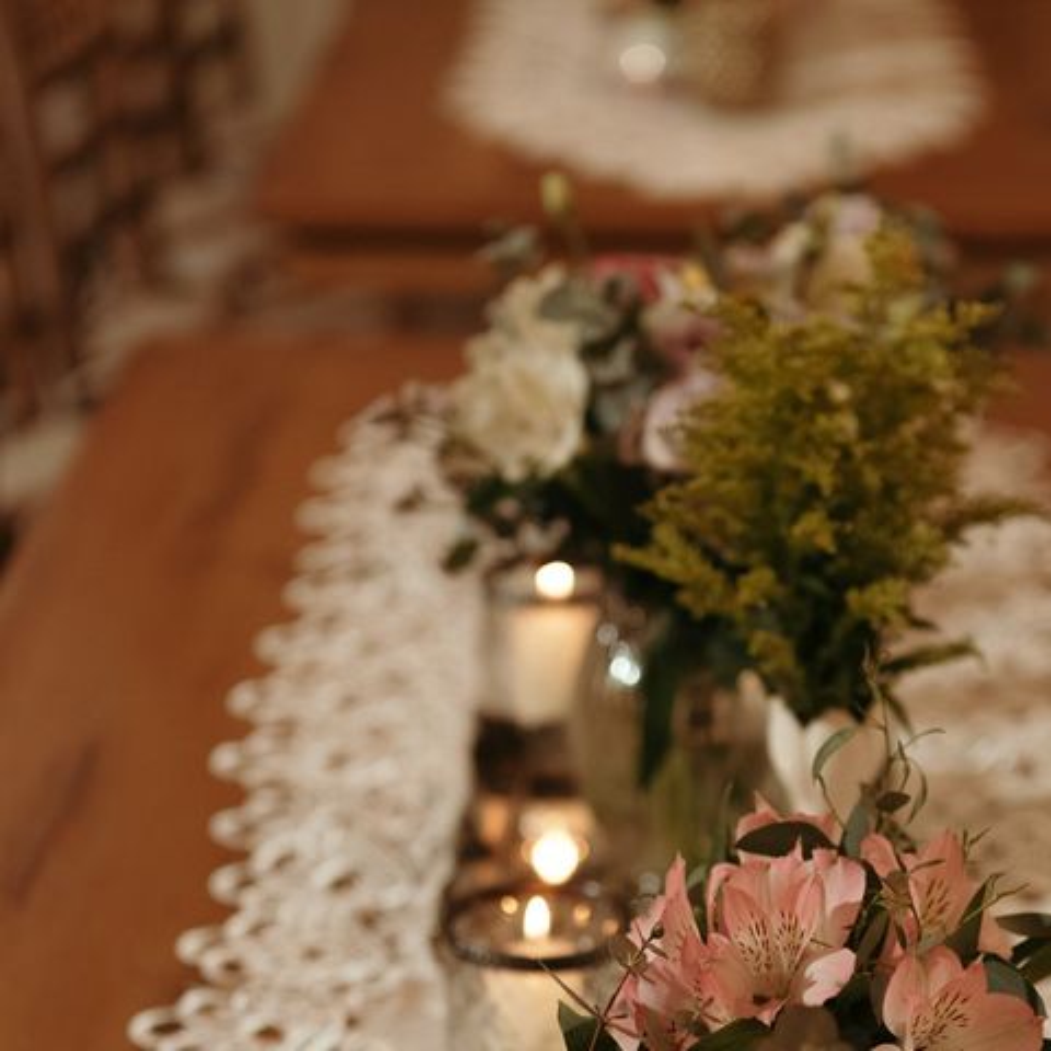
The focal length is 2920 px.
<question>Depth to the glass vase at (686,767), please. Roughly is fine. Tell me briefly.</question>
<answer>134cm, roughly.</answer>
<question>Estimate the distance between the camera and the green foliage at (826,478). Roughly is fine. Answer in a sentence.</question>
<answer>Its depth is about 120cm.</answer>
<question>In this picture, how far from the camera is the pink alstroemeria flower at (782,931)? Roughly is fine. Answer in a sentence.</question>
<answer>It's about 102cm away.</answer>
<question>Report the point-to-point distance between the lit candle at (544,642) and the green foliage at (826,478). Roughly is fine. Tell me briefly.</question>
<answer>Best guess: 27cm.</answer>
<question>Quick one: depth of the lit candle at (544,642)? Roughly is fine. Tell me briefly.</question>
<answer>143cm.</answer>
<question>Depth of the surface at (607,517) from the viewer? Roughly is fine. Tell me briefly.</question>
<answer>Looks like 136cm.</answer>
